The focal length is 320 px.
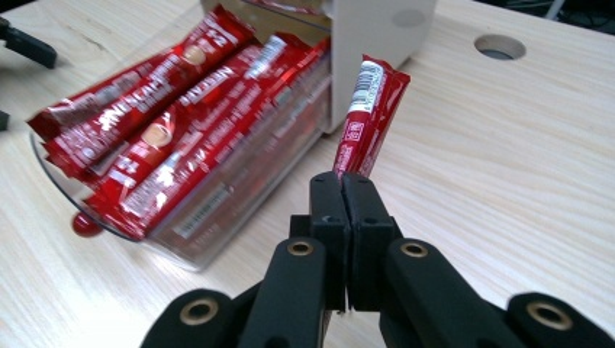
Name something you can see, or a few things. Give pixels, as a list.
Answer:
- clear tray (190, 244)

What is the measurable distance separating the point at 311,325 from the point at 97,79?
14.48 inches

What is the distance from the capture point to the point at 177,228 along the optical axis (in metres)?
0.155

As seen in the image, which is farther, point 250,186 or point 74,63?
point 74,63

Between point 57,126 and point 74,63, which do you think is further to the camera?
point 74,63

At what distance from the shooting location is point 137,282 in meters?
0.191

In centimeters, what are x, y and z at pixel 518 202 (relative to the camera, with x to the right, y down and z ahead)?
(14.4, 1.9, 21.2)

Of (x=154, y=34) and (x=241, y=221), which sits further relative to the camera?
(x=154, y=34)

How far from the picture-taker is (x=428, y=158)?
0.238 m

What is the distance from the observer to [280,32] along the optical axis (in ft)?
0.652

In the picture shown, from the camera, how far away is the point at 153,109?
18.9 centimetres

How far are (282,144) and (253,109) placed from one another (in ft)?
0.106

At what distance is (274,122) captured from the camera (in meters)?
0.179

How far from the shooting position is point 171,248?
15.9 centimetres

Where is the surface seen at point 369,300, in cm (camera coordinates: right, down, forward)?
(1.6, 3.2, 7.9)

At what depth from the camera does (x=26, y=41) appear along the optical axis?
1.021ft

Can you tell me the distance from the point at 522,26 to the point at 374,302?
1.302ft
